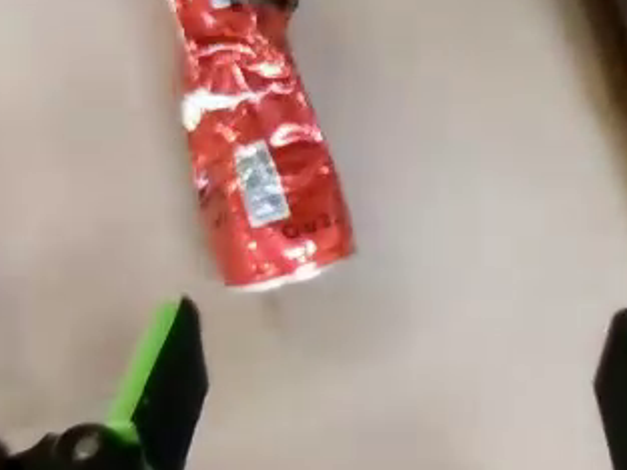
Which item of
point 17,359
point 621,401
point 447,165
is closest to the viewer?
point 621,401

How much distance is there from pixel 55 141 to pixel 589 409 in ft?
0.89

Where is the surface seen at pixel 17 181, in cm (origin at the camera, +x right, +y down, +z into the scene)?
(-12.2, -2.0, 28.1)

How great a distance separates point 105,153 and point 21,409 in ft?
0.37

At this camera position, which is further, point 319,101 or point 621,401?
point 319,101

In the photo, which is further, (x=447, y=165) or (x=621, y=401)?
(x=447, y=165)

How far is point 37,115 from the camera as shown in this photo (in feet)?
0.92

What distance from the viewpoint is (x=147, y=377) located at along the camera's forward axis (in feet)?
0.40

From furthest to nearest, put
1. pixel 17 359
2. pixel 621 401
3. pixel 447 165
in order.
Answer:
pixel 447 165 > pixel 17 359 > pixel 621 401

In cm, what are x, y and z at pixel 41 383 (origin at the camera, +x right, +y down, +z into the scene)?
(-11.3, 6.3, 28.5)

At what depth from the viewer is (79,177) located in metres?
0.29

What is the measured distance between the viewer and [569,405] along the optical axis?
0.33m

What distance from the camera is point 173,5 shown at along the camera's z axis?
247 mm

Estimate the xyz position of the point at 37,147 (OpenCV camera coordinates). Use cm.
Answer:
(-11.4, -3.4, 28.2)

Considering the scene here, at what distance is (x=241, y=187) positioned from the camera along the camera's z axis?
0.25 metres

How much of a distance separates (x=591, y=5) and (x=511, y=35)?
0.04 m

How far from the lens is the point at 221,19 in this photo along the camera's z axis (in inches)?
9.70

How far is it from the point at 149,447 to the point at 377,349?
20.3 cm

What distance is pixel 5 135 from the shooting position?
27.9 centimetres

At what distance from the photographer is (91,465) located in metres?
0.10

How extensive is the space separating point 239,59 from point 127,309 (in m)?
0.11

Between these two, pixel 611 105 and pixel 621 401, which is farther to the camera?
pixel 611 105

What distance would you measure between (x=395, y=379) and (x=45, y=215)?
0.16 meters
